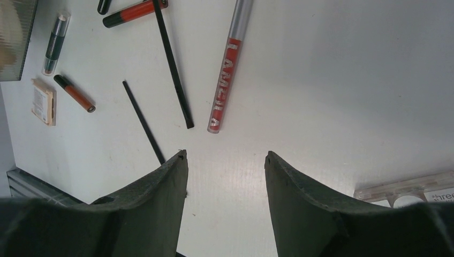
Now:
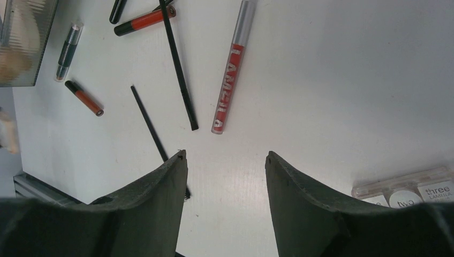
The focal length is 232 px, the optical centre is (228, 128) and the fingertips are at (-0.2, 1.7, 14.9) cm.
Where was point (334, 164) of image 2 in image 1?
[336, 166]
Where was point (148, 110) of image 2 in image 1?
[141, 107]
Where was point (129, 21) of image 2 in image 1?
[118, 12]
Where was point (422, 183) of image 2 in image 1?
[429, 189]
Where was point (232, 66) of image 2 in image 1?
[228, 62]
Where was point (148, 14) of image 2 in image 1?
[138, 5]
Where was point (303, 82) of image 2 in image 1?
[304, 80]
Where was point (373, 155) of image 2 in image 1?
[377, 157]
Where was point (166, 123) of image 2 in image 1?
[160, 120]
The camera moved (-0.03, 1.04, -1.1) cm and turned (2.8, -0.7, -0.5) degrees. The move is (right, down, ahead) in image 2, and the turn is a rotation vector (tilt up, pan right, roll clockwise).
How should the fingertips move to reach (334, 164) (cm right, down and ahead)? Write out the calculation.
In image 1: (336, 166)
Lens distortion: small
With the camera's turn undone = (336, 166) rotated by (-2.8, 0.7, 0.5) degrees = (340, 179)
Shift in y = 179 − 164 = 15 px
Pixels from centre = 179 − 128 = 51 px
Depth = (focal length × move down − pixels from centre × move ahead) / shift = (232 × 1.04 − 51 × (-1.1)) / 15 = (241.28 − (-56.1)) / 15 = 297.38 / 15 = 19.8 cm
Right of the camera = (x − centre x) × depth / focal length = (334 − 228) × 19.8 / 232 = 9.0 cm
Down from the camera = (y − centre y) × depth / focal length = (164 − 128) × 19.8 / 232 = 3.1 cm
From the fingertips = (right, down, depth) − fingertips = (9.0, 3.1, 19.8) − (-0.2, 1.7, 14.9) = (9.2, 1.4, 4.9) cm
If I closed now, would that point be between the fingertips? no
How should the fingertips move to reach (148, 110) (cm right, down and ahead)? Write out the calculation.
In image 1: (141, 107)
Lens distortion: small
With the camera's turn undone = (141, 107) rotated by (-2.8, 0.7, 0.5) degrees = (145, 118)
Shift in y = 118 − 110 = 8 px, too small to triangulate
Depth ≈ 31.5 cm
Right of the camera = (x − centre x) × depth / focal length = (148 − 228) × 31.5 / 232 = -10.9 cm
Down from the camera = (y − centre y) × depth / focal length = (110 − 128) × 31.5 / 232 = -2.4 cm
From the fingertips = (right, down, depth) − fingertips = (-10.9, -2.4, 31.5) − (-0.2, 1.7, 14.9) = (-10.7, -4.1, 16.6) cm
If I closed now, would that point be between the fingertips? no
